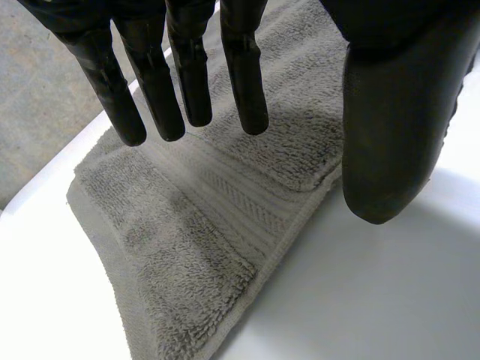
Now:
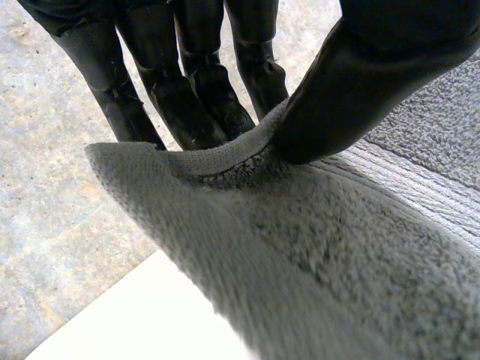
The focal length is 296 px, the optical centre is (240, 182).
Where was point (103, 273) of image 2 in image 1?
[56, 133]
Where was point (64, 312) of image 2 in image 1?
[32, 166]
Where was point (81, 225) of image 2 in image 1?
[22, 92]
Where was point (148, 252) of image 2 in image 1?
[91, 114]
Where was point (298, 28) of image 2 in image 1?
out of view
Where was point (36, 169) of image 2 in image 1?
out of view
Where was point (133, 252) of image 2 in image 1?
[79, 115]
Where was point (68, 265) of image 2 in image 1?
[23, 128]
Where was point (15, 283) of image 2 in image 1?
out of view
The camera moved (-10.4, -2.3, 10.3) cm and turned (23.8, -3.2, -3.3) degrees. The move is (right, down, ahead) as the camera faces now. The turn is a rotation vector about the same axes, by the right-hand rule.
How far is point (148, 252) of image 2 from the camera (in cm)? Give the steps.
Match in image 1: (91, 114)
Lens distortion: small
With the camera's turn undone = (91, 114) rotated by (-23.8, 3.2, 3.3) degrees = (114, 231)
Shift in x = 114 - 148 = -34 px
Pixels from centre = 114 - 240 = -126 px
Depth = (focal length * move right - pixels from centre * move ahead) / shift = (296 * (-10.4) - (-126) * 10.3) / (-34) = (-3078.4 - (-1297.8)) / (-34) = -1780.6 / (-34) = 52.4 cm
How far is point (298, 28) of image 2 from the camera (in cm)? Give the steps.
Match in image 1: out of view, so can't triangulate
Depth by eye ~ 65.3 cm
